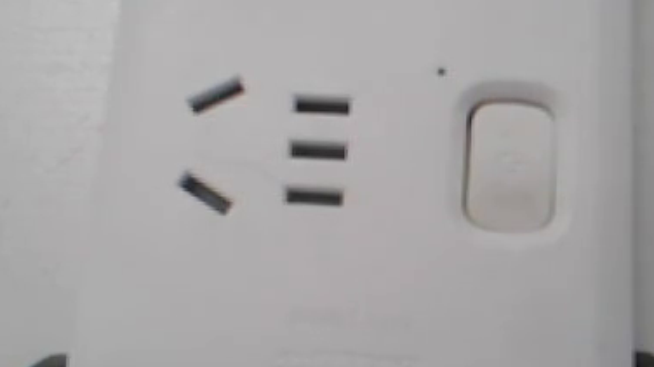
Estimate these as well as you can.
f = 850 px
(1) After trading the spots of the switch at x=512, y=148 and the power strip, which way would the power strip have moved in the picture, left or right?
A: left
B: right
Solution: B
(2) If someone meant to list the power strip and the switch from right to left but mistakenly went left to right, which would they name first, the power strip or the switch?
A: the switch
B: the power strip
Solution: B
